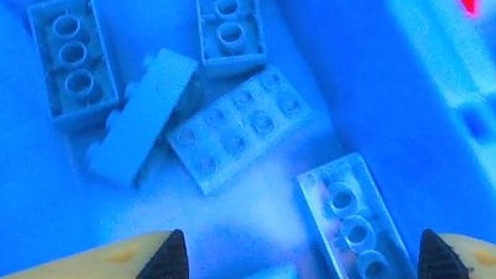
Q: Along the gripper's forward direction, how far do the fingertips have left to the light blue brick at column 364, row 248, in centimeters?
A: 8.4 cm
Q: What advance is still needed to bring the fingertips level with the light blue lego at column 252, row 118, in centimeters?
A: 12.6 cm
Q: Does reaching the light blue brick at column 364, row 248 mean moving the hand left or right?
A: right
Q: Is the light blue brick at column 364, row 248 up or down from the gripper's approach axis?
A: down
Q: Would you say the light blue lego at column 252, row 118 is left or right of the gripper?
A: left
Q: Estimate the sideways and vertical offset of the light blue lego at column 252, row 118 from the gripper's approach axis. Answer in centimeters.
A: left 2.5 cm and down 4.5 cm
